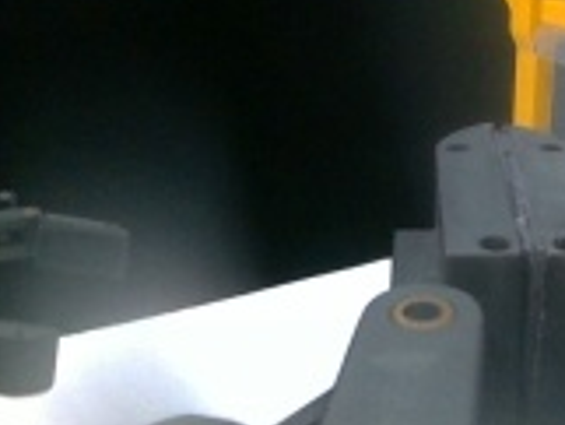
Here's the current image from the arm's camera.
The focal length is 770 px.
- Please report the distance between the lens and the point at column 156, row 300. I need it in centimetres. Digits only.
= 132
- Is the point at column 450, row 363 in front of the point at column 440, row 93, as seen from the camera? Return a boolean.
= true
- How far from the camera would you say the point at column 514, row 163 is (centimetres)? Digits only.
= 11
- Depth of the point at column 233, row 33 from the viewer (centimetres)? Digits only.
= 123
- depth of the point at column 489, row 22
I need it in centimetres. Digits only.
= 140
- Please report the distance between the lens and the point at column 391, row 345. I need it in centimetres. Digits only.
= 7
